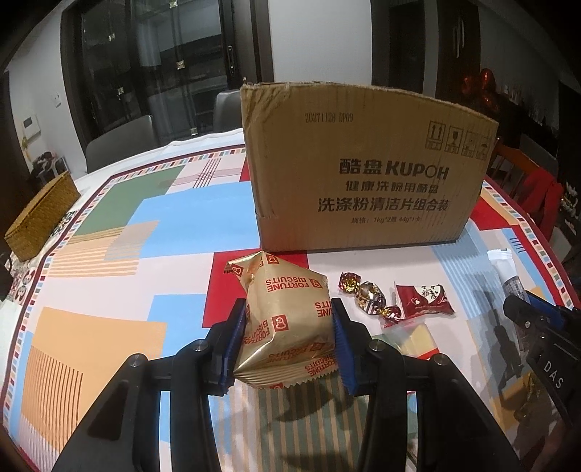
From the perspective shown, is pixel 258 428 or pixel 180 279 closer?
pixel 258 428

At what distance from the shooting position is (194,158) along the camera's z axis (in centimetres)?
43.3

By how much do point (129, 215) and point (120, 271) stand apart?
0.132 meters

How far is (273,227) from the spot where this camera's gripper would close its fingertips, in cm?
7.9

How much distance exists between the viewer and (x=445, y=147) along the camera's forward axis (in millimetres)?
133

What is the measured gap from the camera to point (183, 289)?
19.4 cm

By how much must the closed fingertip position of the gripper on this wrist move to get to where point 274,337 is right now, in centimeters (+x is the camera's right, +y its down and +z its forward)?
(-0.5, -0.1, -5.2)

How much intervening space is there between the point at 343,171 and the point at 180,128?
1559mm

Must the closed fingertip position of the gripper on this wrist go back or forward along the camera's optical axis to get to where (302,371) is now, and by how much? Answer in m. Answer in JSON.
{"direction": "back", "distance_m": 0.045}

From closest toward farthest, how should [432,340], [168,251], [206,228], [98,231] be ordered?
[432,340] < [168,251] < [206,228] < [98,231]

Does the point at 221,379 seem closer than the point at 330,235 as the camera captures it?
Yes

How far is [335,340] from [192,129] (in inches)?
63.32

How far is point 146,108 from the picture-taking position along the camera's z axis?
109.2cm

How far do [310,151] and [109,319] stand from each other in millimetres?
246

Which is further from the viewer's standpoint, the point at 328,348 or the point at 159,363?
the point at 328,348

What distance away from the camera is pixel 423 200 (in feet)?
0.556

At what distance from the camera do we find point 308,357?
3.44 inches

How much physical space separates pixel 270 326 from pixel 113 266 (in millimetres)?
255

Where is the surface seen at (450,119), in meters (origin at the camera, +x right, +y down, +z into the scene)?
(0.124, -0.097, 0.115)

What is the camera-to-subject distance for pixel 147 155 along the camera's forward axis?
532 millimetres

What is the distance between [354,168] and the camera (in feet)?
0.498

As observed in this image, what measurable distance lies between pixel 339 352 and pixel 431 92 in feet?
8.960

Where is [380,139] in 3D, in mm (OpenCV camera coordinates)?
(65, -75, 134)

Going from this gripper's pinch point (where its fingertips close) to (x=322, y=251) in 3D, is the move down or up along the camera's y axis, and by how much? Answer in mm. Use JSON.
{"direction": "up", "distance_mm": 30}

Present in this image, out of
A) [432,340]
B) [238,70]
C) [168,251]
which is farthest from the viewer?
[238,70]

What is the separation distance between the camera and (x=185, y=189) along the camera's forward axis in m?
0.334

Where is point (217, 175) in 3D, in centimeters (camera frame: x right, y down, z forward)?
(-12.2, -12.4, 35.8)
